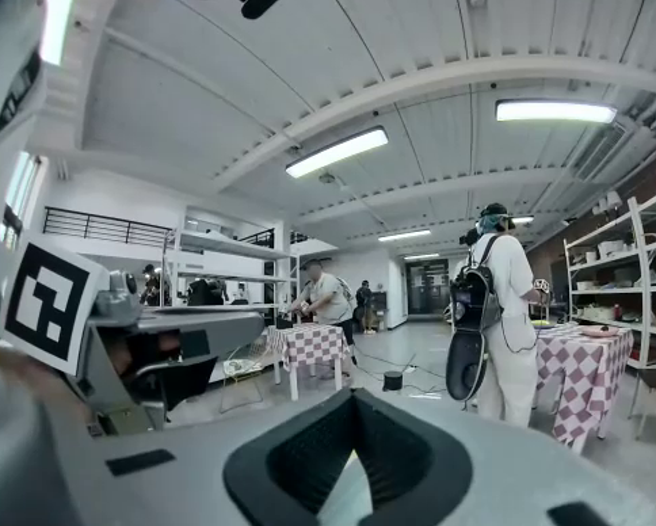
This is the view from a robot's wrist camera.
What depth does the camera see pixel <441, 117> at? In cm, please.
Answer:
182.4 cm
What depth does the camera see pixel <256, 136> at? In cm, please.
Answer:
227.3 cm
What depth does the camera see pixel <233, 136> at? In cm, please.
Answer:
224.3 cm
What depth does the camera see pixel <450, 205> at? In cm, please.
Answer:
377.1 cm
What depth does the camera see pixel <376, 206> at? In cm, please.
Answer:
401.3 cm
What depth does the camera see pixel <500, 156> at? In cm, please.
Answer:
215.9 cm
